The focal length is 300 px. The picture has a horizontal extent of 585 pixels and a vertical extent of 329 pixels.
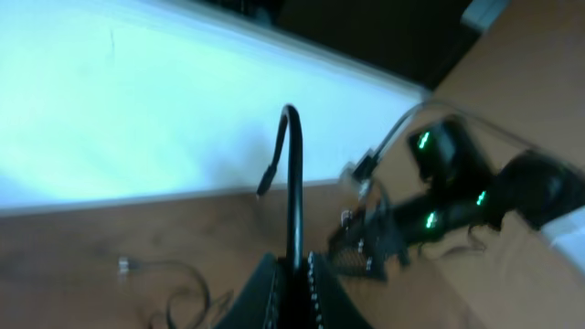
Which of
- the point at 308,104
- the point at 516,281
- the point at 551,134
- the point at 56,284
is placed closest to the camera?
the point at 56,284

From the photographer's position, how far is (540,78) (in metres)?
0.766

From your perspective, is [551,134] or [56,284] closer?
[56,284]

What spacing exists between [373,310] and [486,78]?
2.353 ft

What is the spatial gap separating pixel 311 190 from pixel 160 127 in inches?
20.61

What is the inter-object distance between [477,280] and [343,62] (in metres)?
0.761

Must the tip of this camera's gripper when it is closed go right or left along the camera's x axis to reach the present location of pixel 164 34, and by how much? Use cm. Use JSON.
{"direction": "left", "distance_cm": 17.6}

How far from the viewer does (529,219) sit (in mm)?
279

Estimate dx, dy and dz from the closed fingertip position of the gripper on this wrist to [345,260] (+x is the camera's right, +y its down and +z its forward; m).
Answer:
(0.056, 0.070, 0.229)

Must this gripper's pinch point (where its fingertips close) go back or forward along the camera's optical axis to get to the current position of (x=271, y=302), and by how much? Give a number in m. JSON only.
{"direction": "back", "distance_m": 0.029}

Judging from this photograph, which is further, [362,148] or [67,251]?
[362,148]

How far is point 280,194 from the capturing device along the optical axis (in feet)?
2.733

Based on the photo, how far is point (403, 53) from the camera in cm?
79.5

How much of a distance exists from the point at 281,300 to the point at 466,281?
3.415ft

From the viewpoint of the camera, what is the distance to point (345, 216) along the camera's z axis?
90.3cm

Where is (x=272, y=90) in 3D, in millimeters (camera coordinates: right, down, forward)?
(-43, -146, 581)

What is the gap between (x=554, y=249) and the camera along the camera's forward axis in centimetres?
76.1

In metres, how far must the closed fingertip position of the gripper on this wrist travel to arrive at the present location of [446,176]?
0.291

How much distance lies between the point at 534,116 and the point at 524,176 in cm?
66.4

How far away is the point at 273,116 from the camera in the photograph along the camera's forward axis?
63.8cm

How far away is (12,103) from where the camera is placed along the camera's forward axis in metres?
0.363

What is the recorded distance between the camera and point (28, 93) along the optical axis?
1.199 feet

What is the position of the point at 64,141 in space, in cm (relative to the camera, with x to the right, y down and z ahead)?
(-33.8, -3.5, 43.1)

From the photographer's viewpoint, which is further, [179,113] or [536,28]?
[536,28]

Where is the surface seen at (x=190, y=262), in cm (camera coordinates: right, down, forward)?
(-19.4, 18.2, 55.0)

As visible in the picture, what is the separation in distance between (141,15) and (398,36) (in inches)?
23.43

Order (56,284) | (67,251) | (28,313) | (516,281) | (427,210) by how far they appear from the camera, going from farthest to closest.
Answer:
(516,281), (67,251), (56,284), (28,313), (427,210)
